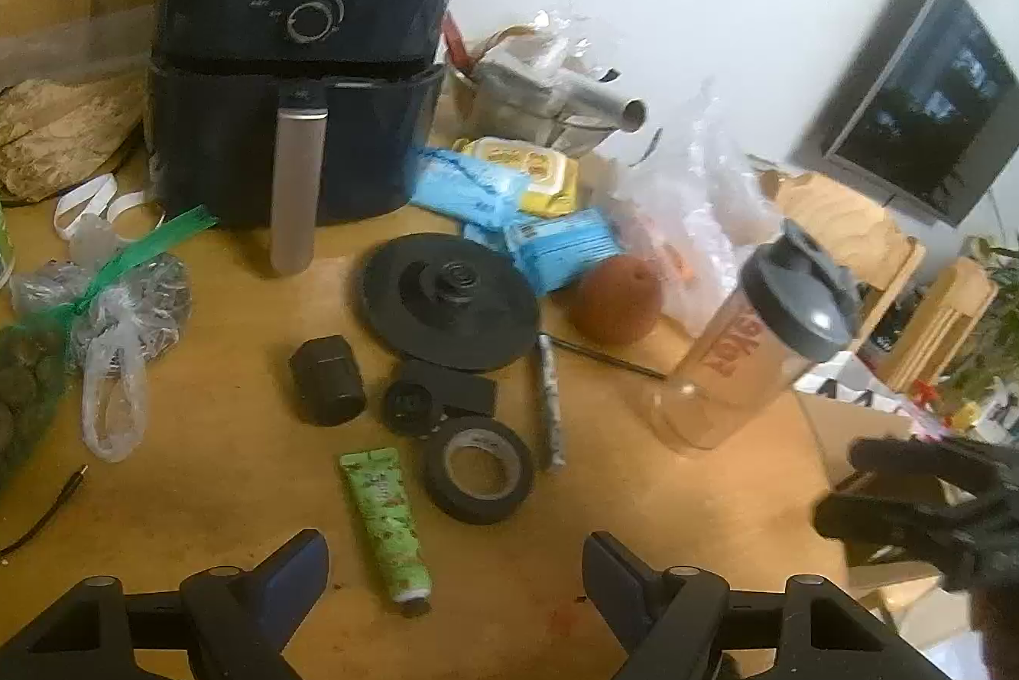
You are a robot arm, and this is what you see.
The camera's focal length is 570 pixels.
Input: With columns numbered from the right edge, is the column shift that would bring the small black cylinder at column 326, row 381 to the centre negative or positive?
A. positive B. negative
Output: B. negative
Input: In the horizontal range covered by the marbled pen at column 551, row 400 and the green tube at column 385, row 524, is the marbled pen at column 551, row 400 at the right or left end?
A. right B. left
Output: A. right
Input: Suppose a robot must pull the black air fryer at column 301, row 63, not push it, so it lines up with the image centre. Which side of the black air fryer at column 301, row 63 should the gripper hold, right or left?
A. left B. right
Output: B. right
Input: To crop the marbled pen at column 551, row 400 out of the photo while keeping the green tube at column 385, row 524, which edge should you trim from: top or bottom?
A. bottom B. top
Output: B. top
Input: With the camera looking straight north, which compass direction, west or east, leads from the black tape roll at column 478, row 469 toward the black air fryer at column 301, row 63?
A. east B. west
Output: B. west
